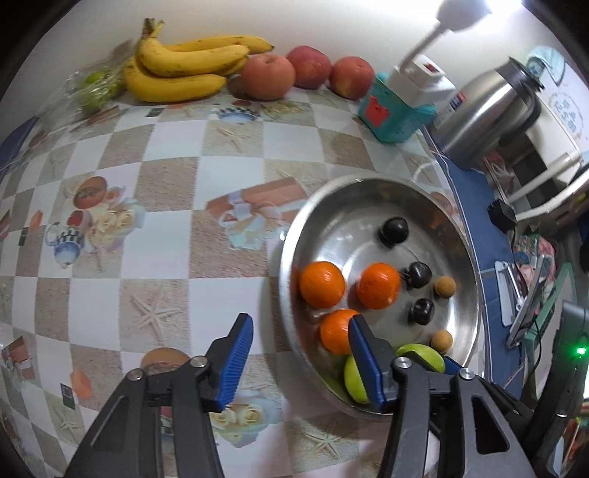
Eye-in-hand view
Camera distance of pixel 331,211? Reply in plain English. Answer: Maybe 8.0 in.
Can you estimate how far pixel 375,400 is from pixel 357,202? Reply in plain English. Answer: ~7.3 in
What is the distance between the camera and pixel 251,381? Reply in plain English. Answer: That's 6.1 in.
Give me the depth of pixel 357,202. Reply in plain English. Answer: Looks like 8.5 in.
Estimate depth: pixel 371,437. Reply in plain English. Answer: 6.2 in from the camera.
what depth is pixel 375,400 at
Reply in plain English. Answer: Somewhere near 2.5 in.
